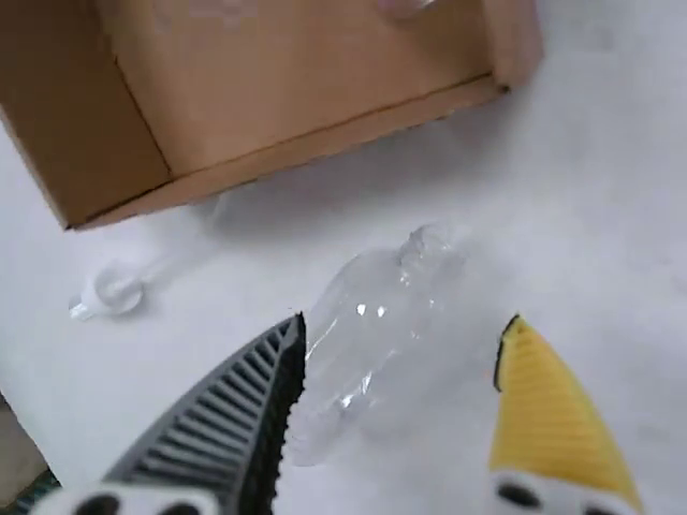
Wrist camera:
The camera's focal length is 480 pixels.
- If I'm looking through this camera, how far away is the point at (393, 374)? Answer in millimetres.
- 207 millimetres
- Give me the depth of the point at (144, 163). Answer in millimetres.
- 205 millimetres
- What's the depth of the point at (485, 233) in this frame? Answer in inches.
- 6.6 inches
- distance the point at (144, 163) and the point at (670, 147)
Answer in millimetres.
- 189 millimetres
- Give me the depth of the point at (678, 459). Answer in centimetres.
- 17.2 centimetres
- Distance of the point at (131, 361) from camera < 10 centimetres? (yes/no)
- No
